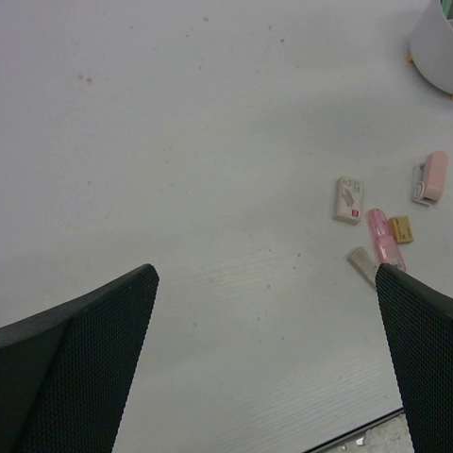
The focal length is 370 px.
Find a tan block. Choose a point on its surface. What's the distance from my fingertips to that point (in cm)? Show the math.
Where the fingertips would meet: at (262, 290), depth ≈ 14.8 cm
Tan block: at (401, 229), depth ≈ 44.5 cm
Forward = object depth − fingertip depth = 44.5 − 14.8 = 29.7 cm
Right of the fingertips ≈ 15.2 cm
Down from the fingertips ≈ -2.4 cm
Total distance = √(forward² + right² + down²) = √(29.7² + 15.2² + (-2.4)²) = 33.4 cm
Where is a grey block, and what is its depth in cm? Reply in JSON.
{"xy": [361, 265], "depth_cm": 42.1}
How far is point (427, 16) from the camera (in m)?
0.500
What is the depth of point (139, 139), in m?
0.419
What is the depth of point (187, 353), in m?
0.358
